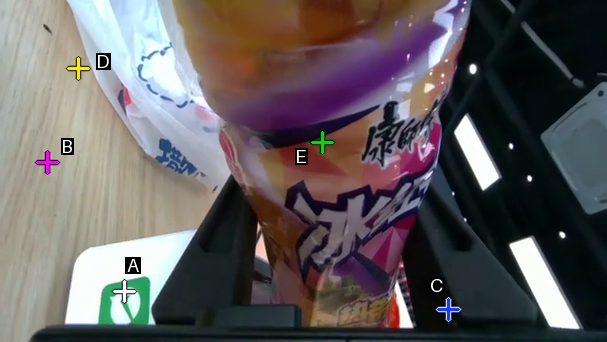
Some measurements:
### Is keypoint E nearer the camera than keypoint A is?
yes

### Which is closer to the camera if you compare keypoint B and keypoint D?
keypoint B

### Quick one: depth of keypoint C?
0.07 m

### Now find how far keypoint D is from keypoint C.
0.20 m

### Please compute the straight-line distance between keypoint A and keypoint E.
0.09 m

